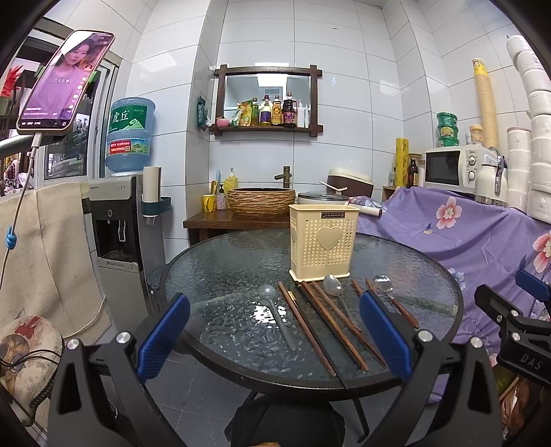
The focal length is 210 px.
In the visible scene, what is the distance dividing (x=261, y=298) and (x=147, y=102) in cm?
108.0

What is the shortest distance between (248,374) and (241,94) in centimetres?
161.1

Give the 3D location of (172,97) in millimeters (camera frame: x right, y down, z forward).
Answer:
(-586, -767, 913)

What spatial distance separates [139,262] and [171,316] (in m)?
1.00

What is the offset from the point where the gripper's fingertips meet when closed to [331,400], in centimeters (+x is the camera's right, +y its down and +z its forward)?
(6.6, 16.1, 5.0)

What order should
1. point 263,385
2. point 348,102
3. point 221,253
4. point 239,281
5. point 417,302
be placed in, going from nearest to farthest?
point 263,385 < point 417,302 < point 239,281 < point 221,253 < point 348,102

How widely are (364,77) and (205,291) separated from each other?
5.901 feet

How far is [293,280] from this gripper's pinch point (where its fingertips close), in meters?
0.33

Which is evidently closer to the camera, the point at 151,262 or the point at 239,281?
the point at 239,281

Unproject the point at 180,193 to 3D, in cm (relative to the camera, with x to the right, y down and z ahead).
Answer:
(-51.9, -21.4, 105.9)

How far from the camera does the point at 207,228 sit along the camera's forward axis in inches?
41.34

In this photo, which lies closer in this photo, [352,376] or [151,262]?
[352,376]

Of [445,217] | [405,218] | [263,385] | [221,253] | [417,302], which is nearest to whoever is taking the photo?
[263,385]

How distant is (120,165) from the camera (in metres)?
0.79

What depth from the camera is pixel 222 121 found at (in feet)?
4.08

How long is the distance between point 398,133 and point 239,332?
1757 mm

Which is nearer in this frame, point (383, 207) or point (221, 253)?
point (221, 253)

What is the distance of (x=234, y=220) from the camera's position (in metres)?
1.05

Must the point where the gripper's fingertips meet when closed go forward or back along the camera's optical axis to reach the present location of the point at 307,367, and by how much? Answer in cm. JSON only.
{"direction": "forward", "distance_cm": 8.6}

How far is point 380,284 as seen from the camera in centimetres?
38.7

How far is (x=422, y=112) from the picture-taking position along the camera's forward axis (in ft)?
3.43

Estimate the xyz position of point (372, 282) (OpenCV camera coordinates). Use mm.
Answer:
(214, 111, 422)

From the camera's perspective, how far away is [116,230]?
0.83 m

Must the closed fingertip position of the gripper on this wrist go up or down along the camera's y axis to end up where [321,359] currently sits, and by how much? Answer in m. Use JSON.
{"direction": "down", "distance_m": 0.127}

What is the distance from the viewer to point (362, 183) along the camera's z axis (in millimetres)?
1212

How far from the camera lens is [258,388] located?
7.78 inches

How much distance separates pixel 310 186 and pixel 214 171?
0.70m
